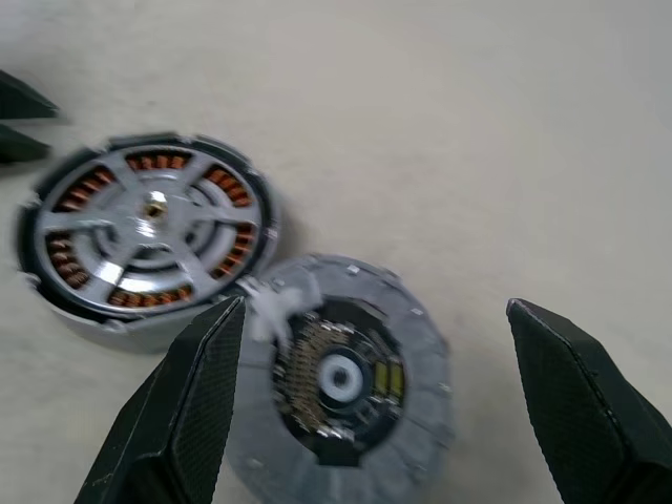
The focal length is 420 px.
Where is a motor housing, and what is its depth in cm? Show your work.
Position in the image: (146, 237)
Opposite edges: (44, 298), (243, 157)
Span in the image = √((243 − 44)² + (298 − 157)²) = 244 px
Physical span ≈ 9.4 cm
Depth = focal length × physical span / span in the image = 420 × 9.4 / 244 = 16.2 cm
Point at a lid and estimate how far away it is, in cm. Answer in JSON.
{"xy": [340, 383], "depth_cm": 12.6}
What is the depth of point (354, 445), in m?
0.117
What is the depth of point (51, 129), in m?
0.208
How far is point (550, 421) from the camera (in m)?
0.082
